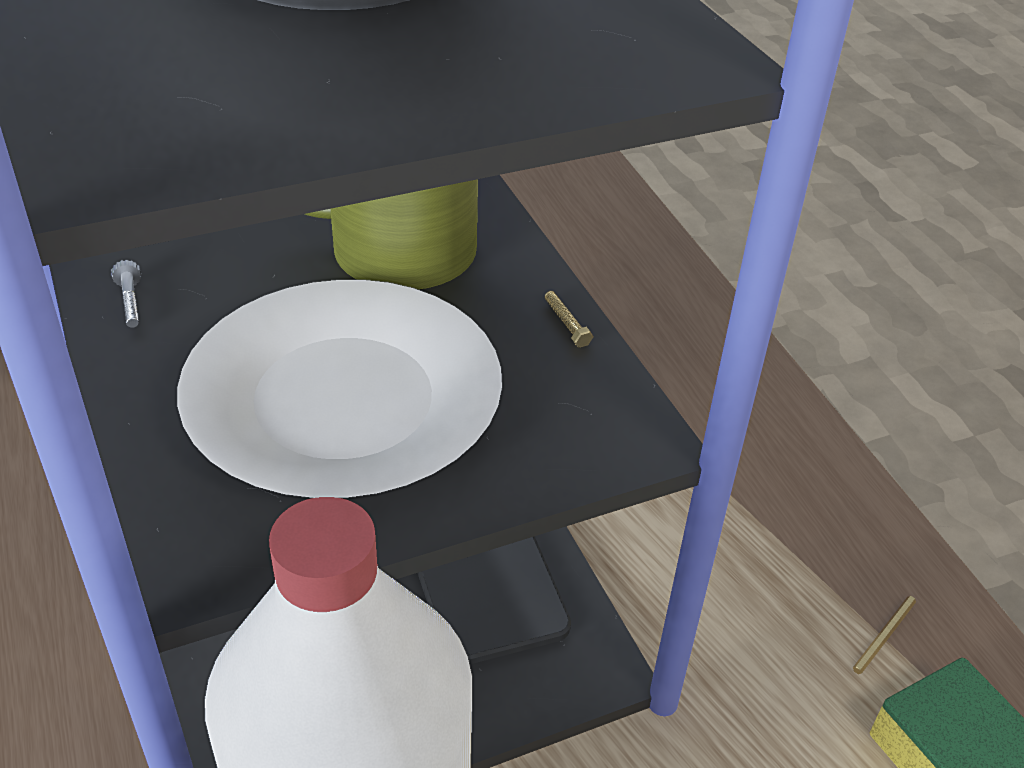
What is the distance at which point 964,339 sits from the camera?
1.932 metres

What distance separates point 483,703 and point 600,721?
0.214ft

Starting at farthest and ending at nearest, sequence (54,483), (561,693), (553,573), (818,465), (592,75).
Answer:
(818,465) > (553,573) > (561,693) > (592,75) > (54,483)

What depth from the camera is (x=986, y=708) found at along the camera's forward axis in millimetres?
610

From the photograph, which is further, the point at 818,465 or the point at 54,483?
the point at 818,465

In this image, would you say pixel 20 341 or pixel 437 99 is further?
pixel 437 99

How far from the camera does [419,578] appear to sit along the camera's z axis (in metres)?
0.686

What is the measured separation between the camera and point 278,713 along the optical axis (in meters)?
0.342

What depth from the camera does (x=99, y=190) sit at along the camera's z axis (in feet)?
1.063

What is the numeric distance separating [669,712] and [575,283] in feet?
0.804

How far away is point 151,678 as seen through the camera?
437 millimetres

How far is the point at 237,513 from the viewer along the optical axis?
480 millimetres

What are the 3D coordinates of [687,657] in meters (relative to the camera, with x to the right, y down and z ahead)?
(0.093, 0.145, 0.603)

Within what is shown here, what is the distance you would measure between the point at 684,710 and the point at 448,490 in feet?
0.778

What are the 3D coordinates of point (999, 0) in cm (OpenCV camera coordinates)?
(126.4, -99.4, 295.4)

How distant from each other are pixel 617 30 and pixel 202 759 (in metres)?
0.424

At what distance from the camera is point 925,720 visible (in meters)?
0.603

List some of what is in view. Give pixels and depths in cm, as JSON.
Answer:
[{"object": "plate", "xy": [339, 388], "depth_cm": 53.3}]
